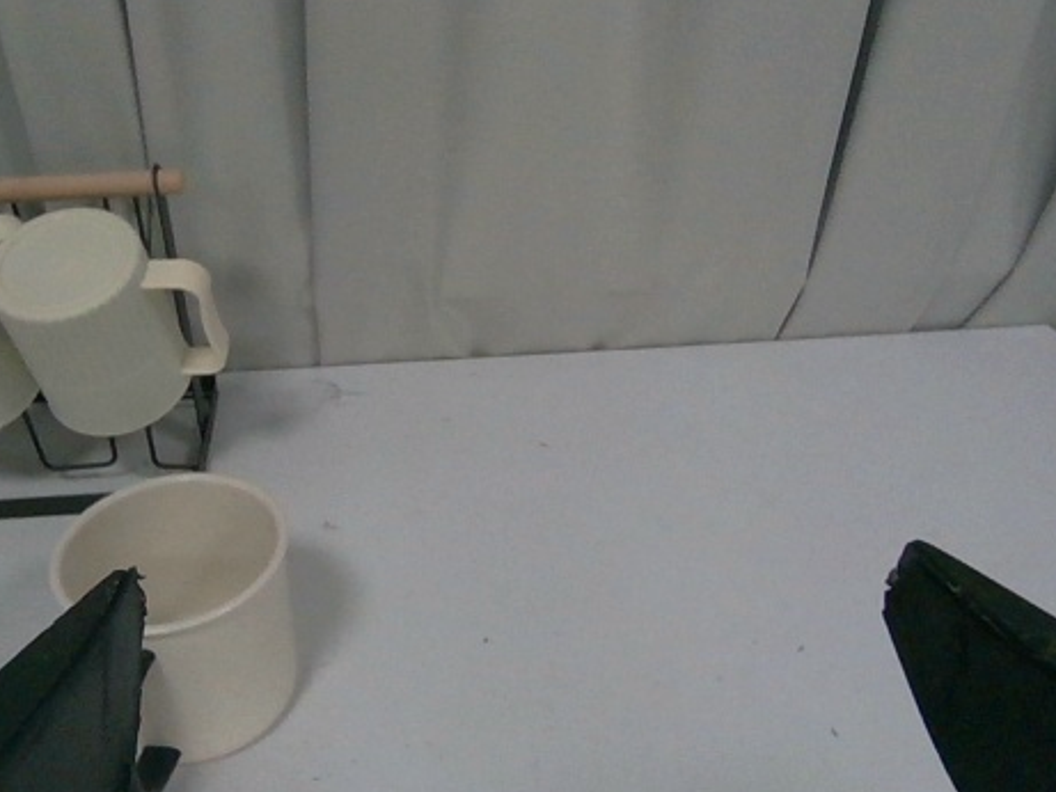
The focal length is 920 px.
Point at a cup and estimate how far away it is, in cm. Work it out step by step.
Pixel: (202, 536)
Opposite edges: (129, 489), (268, 729)
Size in pixels = sqrt((268 - 129)**2 + (729 - 489)**2) = 277 px
True size ~ 11.8 cm
Distance from the camera = focal length * true size / size in pixels = 920 * 11.8 / 277 = 39.2 cm
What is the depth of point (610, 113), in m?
0.554
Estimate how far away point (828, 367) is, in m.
0.649
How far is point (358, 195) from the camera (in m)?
0.567
